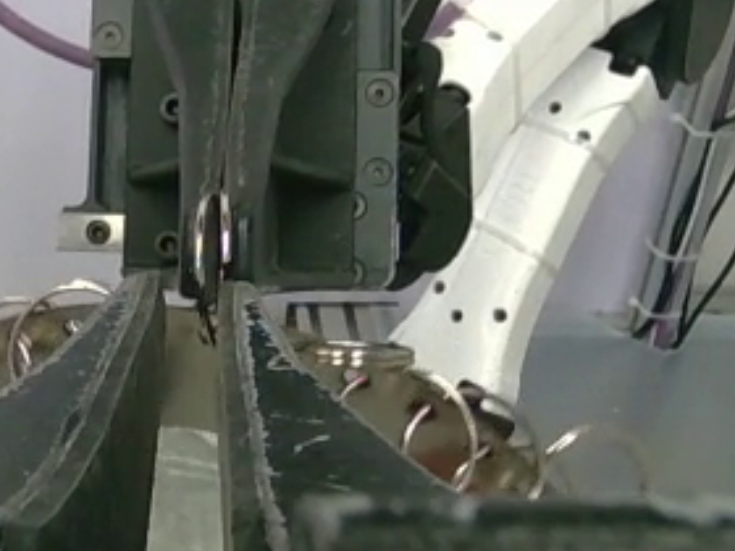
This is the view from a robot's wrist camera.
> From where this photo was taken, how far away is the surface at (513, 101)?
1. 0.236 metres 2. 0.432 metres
2
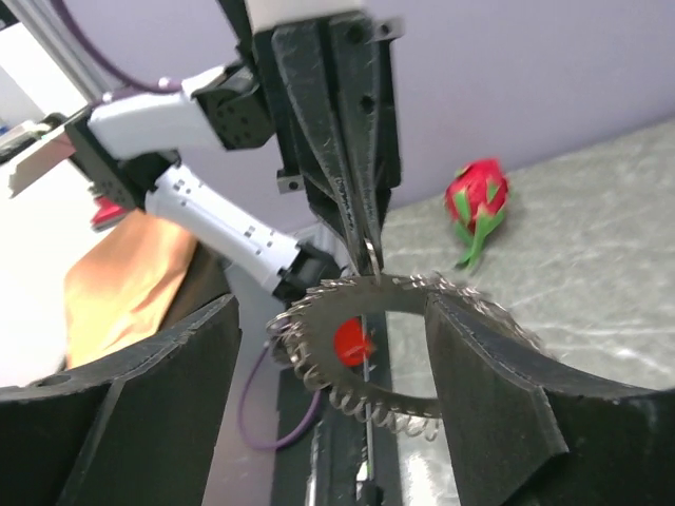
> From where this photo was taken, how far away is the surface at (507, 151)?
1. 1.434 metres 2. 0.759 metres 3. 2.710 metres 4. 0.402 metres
2
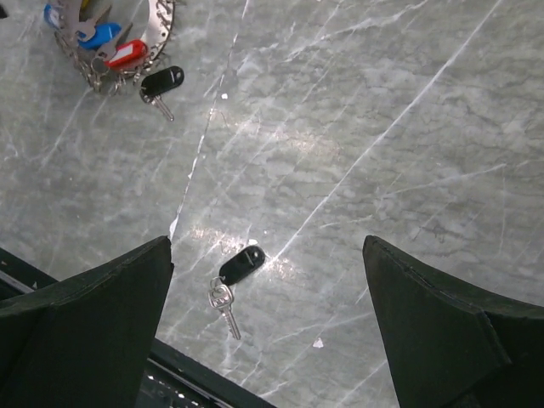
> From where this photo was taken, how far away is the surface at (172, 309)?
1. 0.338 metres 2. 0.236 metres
1
